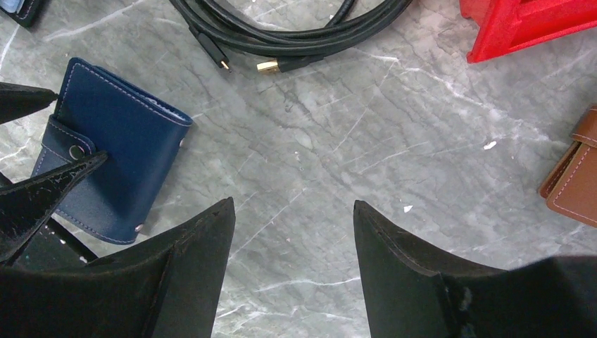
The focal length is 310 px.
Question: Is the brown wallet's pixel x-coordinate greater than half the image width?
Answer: Yes

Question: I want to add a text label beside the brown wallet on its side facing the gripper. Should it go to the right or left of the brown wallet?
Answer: Left

